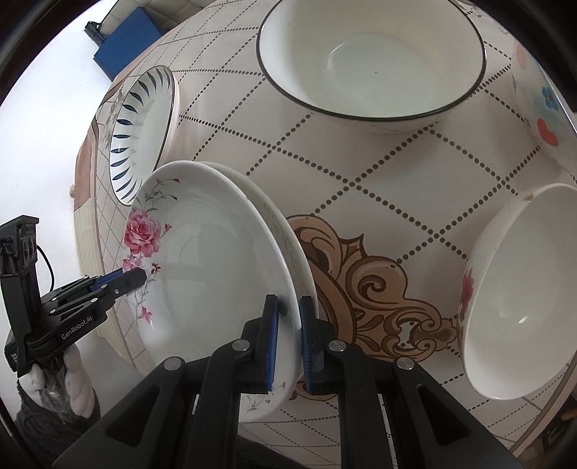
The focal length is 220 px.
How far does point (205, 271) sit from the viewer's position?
0.561ft

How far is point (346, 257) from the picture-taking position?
5.64 inches

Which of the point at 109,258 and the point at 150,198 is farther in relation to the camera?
the point at 109,258

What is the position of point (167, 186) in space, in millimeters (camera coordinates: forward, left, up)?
(152, 94, 45)

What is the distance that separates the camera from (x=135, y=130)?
23.5 centimetres

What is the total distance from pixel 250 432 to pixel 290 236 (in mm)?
312

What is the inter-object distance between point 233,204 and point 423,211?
0.381 ft

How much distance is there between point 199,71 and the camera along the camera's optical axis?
0.173m

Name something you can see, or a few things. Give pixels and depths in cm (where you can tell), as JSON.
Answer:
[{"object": "white glove", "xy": [77, 382]}, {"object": "red flower", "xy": [466, 291], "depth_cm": 7.1}]

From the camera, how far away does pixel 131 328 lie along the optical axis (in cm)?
35.7

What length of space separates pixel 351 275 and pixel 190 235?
0.420 ft

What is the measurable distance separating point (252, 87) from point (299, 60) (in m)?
0.046

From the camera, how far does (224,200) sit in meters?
0.136

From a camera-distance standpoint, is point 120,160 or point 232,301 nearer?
point 232,301

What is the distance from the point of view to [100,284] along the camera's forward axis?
0.152 metres

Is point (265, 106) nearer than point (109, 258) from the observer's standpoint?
Yes

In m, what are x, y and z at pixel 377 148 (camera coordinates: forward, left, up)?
(0.122, -0.057, 0.060)

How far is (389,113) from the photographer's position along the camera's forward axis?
113mm
